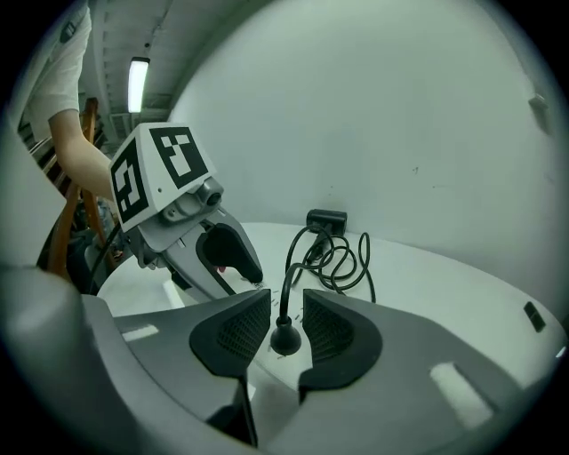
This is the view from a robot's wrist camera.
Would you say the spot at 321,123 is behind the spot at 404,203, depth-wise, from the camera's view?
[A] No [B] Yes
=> [B]
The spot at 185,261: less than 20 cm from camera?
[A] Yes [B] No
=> [A]
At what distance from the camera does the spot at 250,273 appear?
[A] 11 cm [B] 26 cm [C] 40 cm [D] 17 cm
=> [D]
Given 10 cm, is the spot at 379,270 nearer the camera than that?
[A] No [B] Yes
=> [A]
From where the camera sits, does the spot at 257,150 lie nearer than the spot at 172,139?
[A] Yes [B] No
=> [B]
